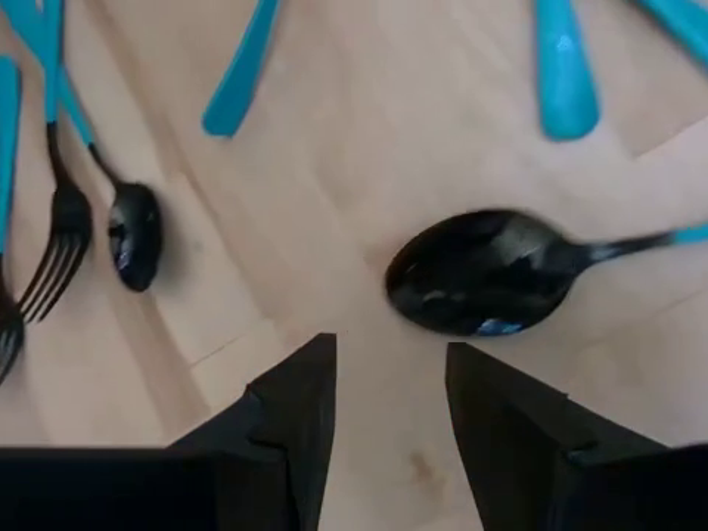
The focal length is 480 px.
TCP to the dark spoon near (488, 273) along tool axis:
2 inches
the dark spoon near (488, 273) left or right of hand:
Right
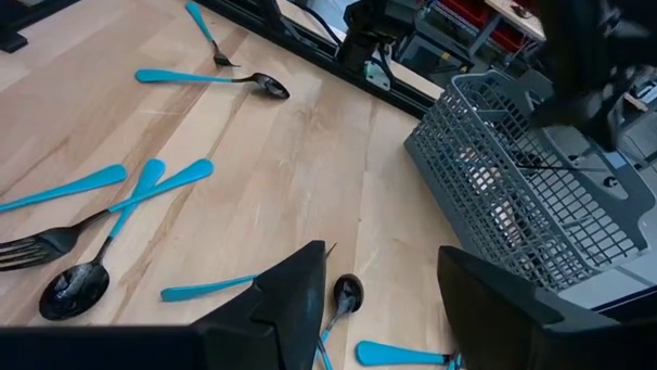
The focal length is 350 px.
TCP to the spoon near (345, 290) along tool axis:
8 inches
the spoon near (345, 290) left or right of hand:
Left
